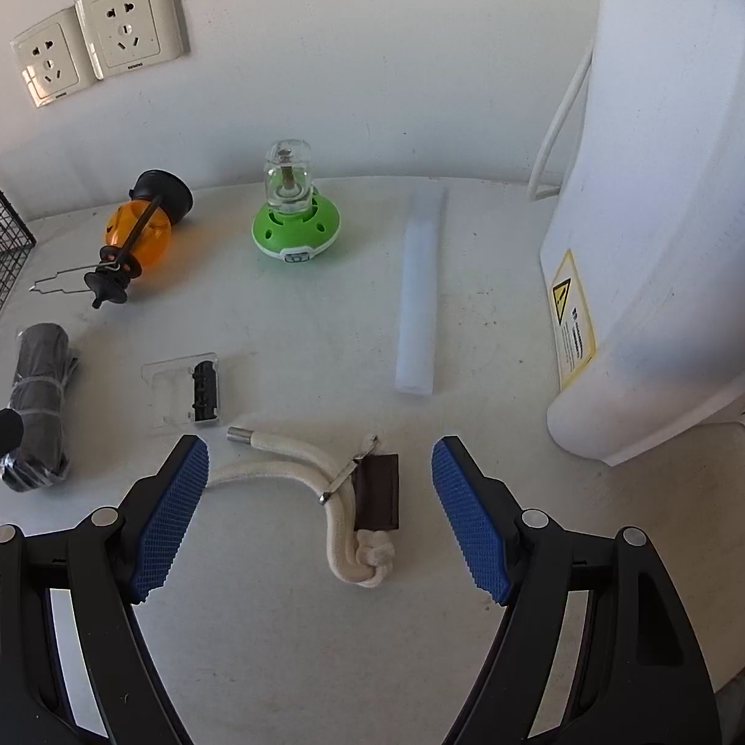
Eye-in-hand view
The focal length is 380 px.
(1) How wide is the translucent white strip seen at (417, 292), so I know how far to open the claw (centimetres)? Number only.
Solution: 2.6
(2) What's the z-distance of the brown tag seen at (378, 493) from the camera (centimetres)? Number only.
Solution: 17.1
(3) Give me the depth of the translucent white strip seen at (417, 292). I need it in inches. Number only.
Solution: 9.5
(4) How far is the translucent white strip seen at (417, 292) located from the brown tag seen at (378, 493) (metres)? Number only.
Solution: 0.134
